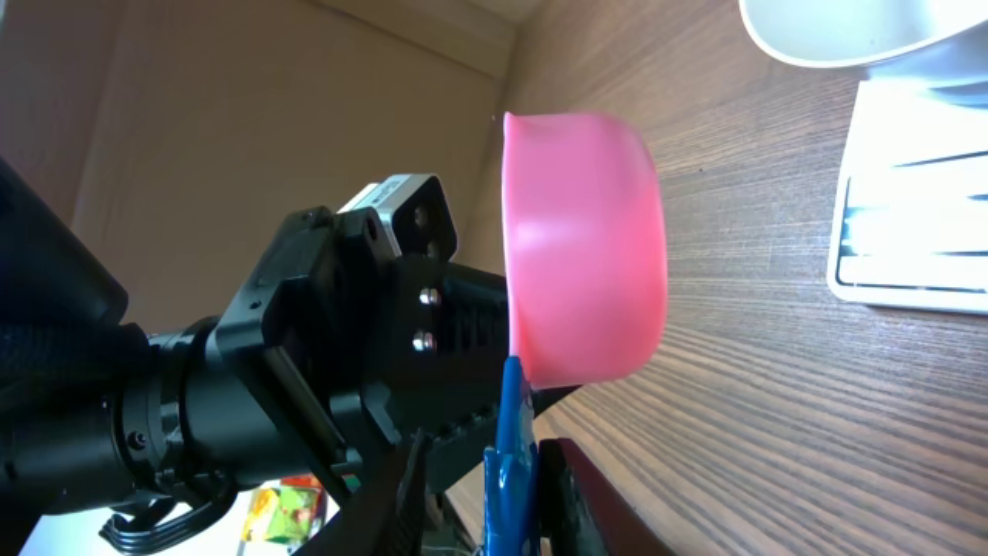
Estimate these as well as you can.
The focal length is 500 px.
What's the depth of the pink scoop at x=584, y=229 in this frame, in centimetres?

10.6 cm

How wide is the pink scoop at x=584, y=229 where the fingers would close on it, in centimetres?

3.5 cm

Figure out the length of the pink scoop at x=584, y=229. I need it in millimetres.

65 mm

